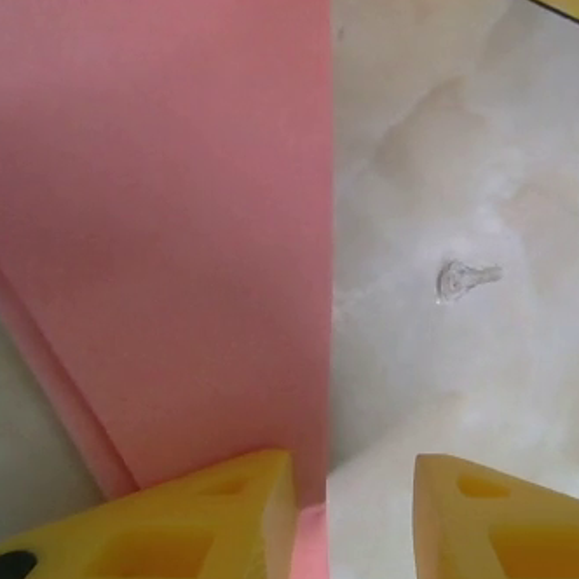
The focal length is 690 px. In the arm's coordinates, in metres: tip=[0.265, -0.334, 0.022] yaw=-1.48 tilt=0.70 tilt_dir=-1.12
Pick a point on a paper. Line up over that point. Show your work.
Paper: at (75, 0)
Where the gripper would land: (329, 468)
Offset right in the picture ≈ -0.031 m
Offset up in the picture ≈ 0.062 m
Picture right, in the arm's axes = (cos(yaw), sin(yaw)) = (cos(-1.48), sin(-1.48)) = (0.091, -0.996)
Picture up, in the arm's axes = (-sin(yaw), cos(yaw)) = (0.996, 0.091)
Move = offset right × picture right + offset up × picture up = -0.031 × (0.091, -0.996) + 0.062 × (0.996, 0.091) = (0.059, 0.037) m
Goal = tip + move = (0.265, -0.334) + (0.059, 0.037) = (0.324, -0.297) m
Distance to move = √(0.059² + 0.037²) = 0.070 m
Lined up before moving (within 0.02 m)? 0.070 ≥ 0.02, so no
